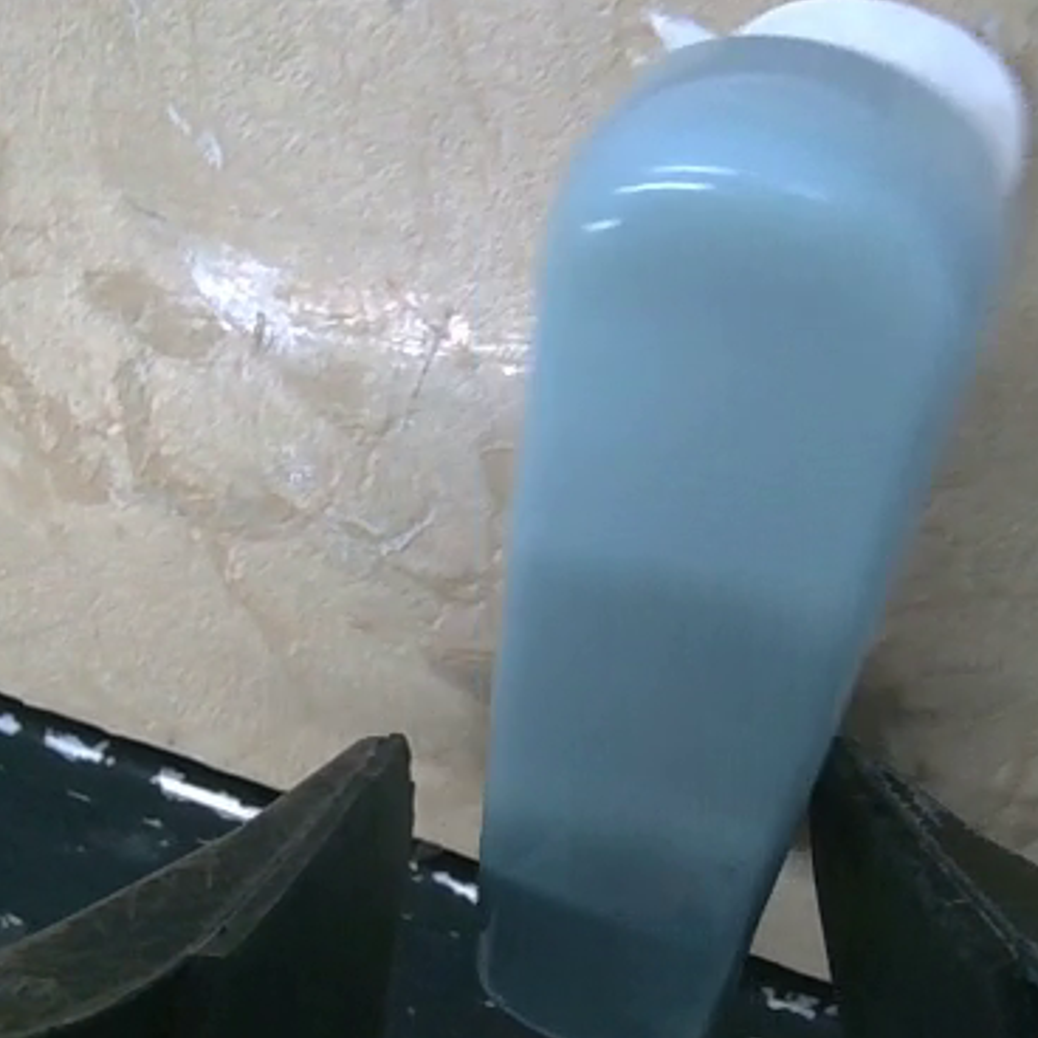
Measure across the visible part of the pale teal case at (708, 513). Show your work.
Physical size ≈ 2.7 cm
Edges: (522, 446), (888, 579)
Size in the image = √((888 - 522)² + (579 - 446)²) = 389 px
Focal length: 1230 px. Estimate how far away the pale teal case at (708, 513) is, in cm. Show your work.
Depth = focal length × physical size / size in the image = 1230 × 2.7 / 389 = 8.5 cm
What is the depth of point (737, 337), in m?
0.072
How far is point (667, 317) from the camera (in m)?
0.071
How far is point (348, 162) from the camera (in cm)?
13.5
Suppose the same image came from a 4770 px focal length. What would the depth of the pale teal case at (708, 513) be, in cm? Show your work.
Depth = focal length × physical size / size in the image = 4770 × 2.7 / 389 = 33.1 cm
